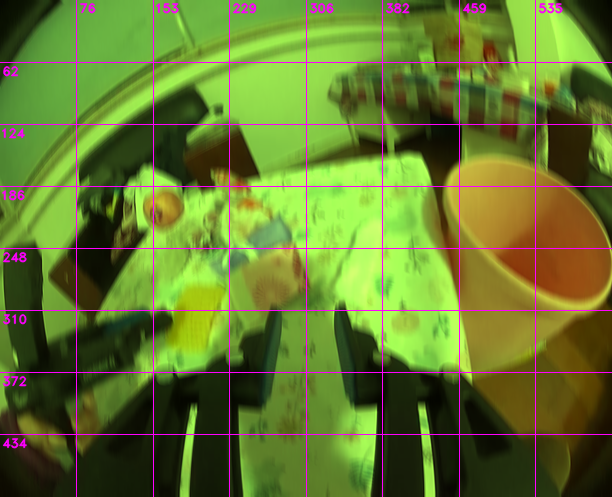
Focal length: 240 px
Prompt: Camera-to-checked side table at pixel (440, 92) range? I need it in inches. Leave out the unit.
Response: 28

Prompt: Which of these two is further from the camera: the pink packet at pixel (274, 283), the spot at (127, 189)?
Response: spot at (127, 189)

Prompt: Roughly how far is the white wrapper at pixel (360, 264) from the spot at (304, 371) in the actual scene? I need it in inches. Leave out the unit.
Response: 4

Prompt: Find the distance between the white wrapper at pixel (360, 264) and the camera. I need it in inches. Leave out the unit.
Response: 8

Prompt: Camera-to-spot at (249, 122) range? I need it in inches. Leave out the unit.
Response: 49

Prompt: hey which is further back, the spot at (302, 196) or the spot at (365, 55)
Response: spot at (365, 55)

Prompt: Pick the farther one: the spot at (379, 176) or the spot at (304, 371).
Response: spot at (379, 176)

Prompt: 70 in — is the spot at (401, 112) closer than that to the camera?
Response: yes

